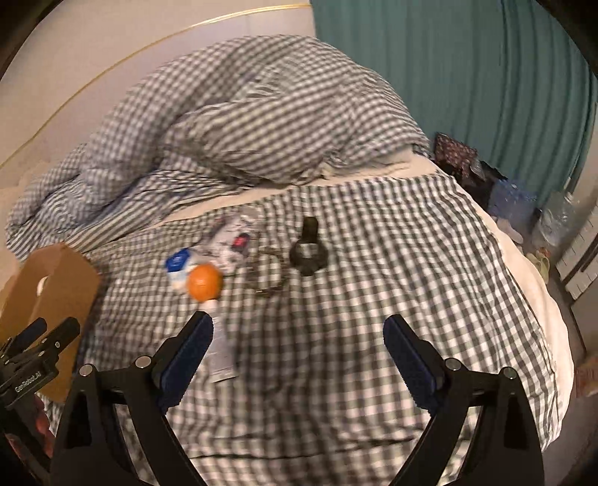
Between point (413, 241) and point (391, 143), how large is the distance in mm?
215

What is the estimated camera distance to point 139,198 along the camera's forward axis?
446mm

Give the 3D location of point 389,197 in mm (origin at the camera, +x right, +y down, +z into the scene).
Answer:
(163, -96, 387)

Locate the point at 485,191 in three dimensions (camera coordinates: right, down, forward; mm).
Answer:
(1450, -455, 1315)

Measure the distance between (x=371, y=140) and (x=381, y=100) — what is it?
0.336 ft

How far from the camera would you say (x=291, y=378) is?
0.230 meters

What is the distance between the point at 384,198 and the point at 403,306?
209 millimetres

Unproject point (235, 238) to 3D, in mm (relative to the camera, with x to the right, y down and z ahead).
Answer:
(-103, -20, 362)

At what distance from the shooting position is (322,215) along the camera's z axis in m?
0.399

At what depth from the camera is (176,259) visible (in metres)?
0.355

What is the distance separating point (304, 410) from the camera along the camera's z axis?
7.91 inches

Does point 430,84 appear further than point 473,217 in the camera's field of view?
Yes

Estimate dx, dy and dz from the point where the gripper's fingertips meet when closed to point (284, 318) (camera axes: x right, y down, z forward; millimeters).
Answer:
(-19, 49, 153)

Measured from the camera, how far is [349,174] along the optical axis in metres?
0.478

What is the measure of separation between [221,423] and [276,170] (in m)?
0.411

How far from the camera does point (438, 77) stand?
1.045 m

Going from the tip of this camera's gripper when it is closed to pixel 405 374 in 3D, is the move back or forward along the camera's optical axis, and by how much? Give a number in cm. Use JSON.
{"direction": "back", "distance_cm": 4.9}

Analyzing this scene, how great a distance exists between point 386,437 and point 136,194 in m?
0.641

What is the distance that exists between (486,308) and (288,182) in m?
0.440

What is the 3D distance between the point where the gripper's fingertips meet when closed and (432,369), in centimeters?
8.0

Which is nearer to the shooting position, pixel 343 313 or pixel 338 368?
pixel 338 368

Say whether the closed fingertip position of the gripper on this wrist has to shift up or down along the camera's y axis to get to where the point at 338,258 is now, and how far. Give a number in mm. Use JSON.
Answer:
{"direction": "up", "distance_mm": 25}

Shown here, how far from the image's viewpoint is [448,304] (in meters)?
0.239

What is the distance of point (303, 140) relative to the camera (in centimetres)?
39.3

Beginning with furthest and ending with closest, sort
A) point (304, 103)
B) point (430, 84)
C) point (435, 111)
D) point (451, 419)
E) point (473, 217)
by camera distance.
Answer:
point (435, 111) → point (430, 84) → point (304, 103) → point (473, 217) → point (451, 419)

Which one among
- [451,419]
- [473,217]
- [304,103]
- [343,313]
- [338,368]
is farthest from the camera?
[304,103]

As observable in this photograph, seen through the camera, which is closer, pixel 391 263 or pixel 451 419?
pixel 451 419
